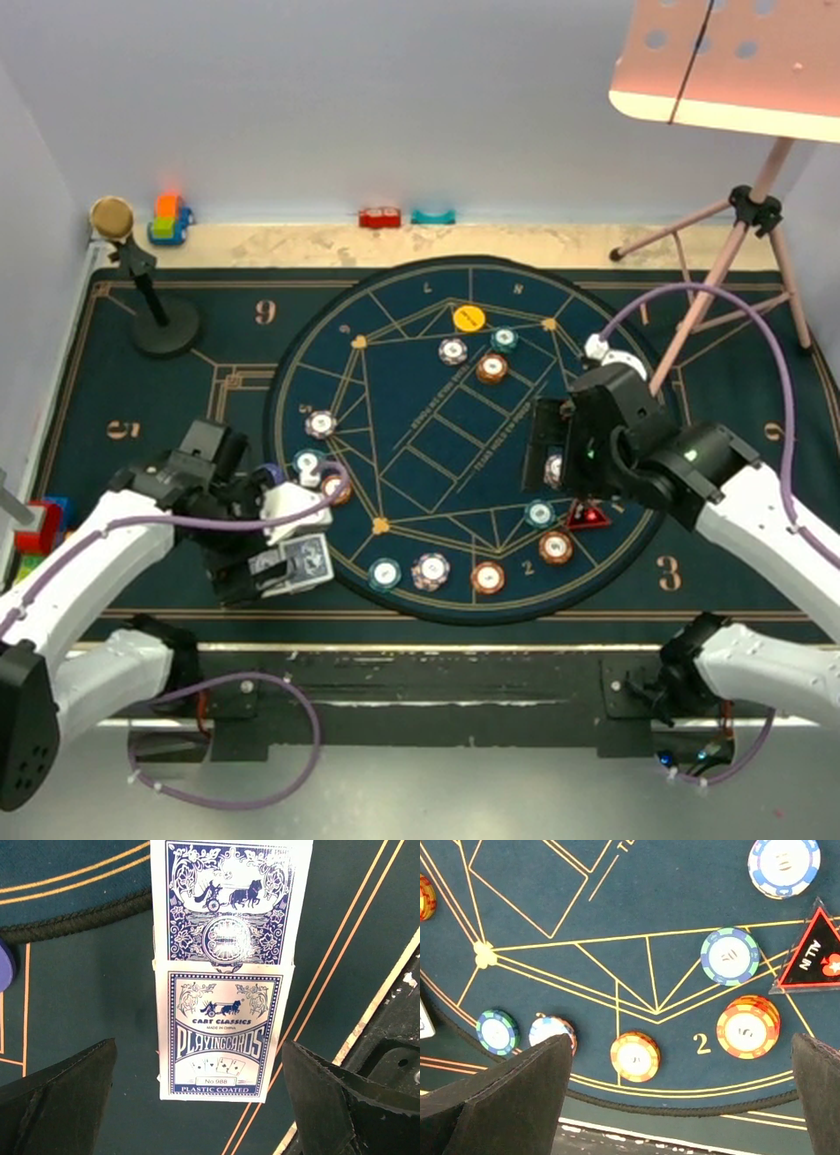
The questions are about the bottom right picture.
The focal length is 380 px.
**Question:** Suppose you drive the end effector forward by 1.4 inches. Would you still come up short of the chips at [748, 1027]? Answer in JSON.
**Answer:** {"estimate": true}

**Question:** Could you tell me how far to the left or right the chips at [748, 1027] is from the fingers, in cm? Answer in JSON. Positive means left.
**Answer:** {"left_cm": -4.7}

